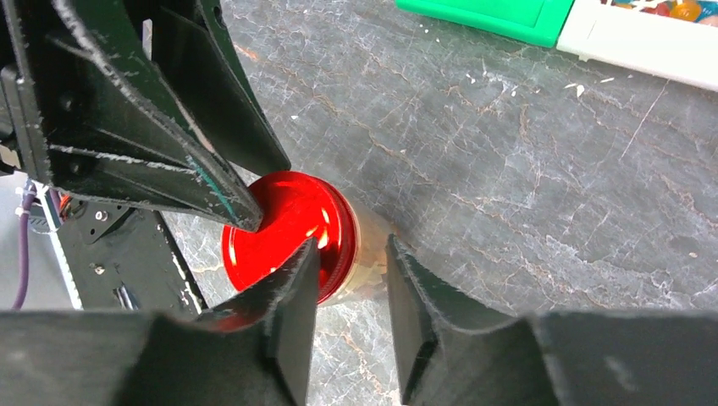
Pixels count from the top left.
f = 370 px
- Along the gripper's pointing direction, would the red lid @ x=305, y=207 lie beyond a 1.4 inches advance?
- No
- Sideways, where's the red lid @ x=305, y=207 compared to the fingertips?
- Best guess: 2.1 centimeters to the left.
